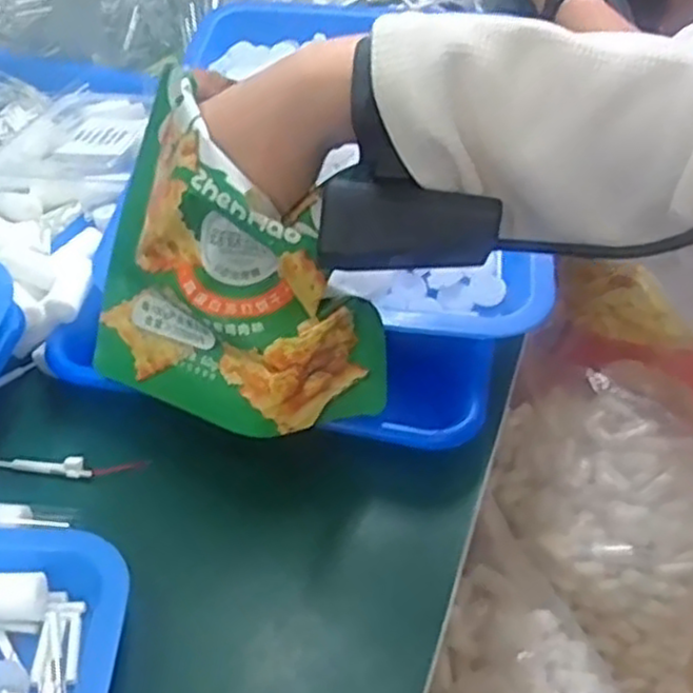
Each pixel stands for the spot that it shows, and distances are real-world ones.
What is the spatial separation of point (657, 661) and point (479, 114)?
2.970 feet

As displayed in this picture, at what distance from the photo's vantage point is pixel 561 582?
36.22 inches

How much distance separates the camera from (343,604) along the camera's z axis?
391 millimetres

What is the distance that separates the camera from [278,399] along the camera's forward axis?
36.5cm

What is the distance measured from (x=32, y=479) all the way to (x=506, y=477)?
68.5cm

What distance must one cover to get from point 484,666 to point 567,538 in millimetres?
275

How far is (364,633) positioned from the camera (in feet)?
1.281

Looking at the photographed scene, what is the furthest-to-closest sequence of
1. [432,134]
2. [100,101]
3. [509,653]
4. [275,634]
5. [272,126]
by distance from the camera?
[509,653] → [100,101] → [275,634] → [272,126] → [432,134]

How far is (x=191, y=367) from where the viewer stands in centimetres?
38.1

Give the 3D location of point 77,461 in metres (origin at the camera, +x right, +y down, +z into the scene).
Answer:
(-0.142, 0.061, 0.397)

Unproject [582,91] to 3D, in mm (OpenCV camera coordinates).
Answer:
(80, -86, 273)

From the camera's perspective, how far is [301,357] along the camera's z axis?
1.183 feet

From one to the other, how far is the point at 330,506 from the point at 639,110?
0.766 feet

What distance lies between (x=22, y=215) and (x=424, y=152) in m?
0.353

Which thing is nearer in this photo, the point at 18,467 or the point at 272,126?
the point at 272,126

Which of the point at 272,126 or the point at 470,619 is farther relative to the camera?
the point at 470,619

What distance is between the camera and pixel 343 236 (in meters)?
0.307

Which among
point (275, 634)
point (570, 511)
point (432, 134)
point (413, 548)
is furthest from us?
point (570, 511)

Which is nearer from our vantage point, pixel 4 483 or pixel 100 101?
pixel 4 483

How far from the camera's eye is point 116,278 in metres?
0.401

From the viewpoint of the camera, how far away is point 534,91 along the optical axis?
0.909ft

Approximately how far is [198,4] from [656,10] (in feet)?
2.372

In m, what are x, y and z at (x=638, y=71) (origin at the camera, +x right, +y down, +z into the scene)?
(0.095, -0.090, 0.265)
